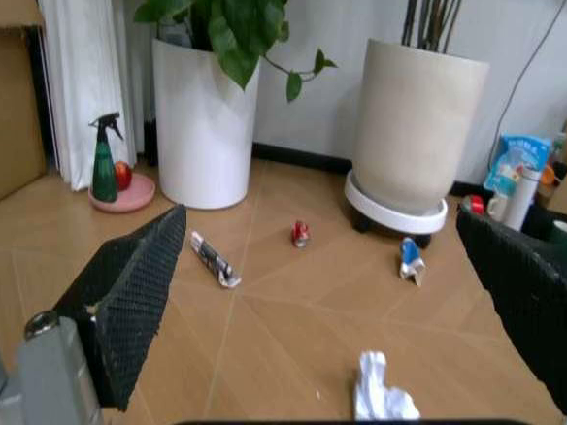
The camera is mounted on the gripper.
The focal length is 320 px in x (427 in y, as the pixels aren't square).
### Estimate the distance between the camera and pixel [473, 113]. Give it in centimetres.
about 102.4 cm

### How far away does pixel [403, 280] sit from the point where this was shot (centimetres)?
about 101.7 cm

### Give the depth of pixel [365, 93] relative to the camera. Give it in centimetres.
about 113.7 cm

